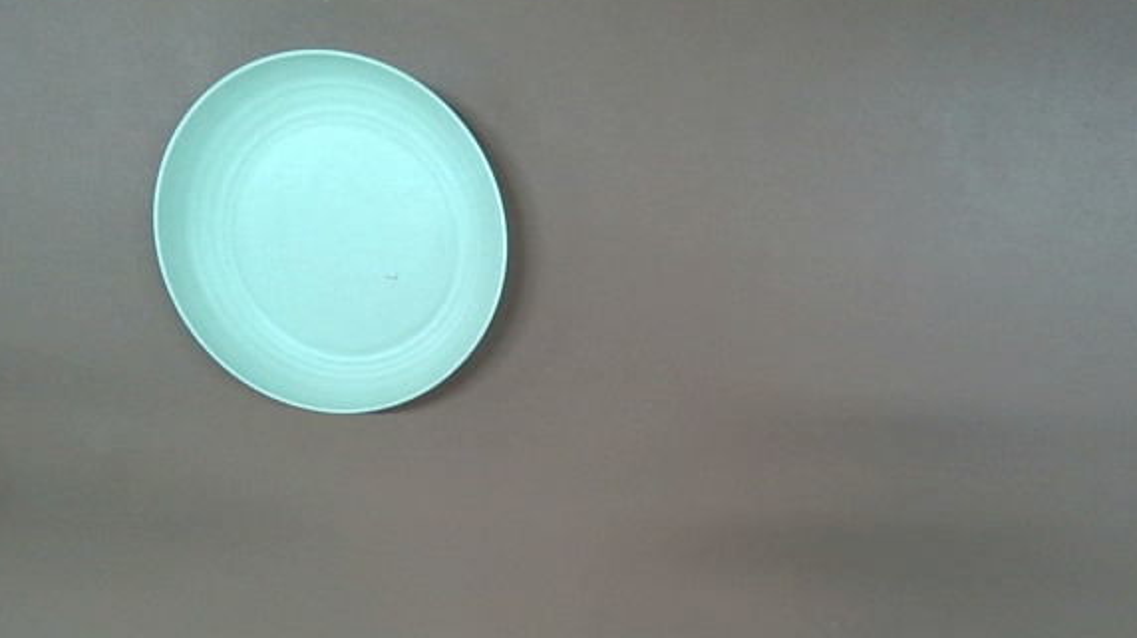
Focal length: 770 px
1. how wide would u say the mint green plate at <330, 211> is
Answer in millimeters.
227 mm.
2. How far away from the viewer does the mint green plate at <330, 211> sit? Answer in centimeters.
50.9 cm.
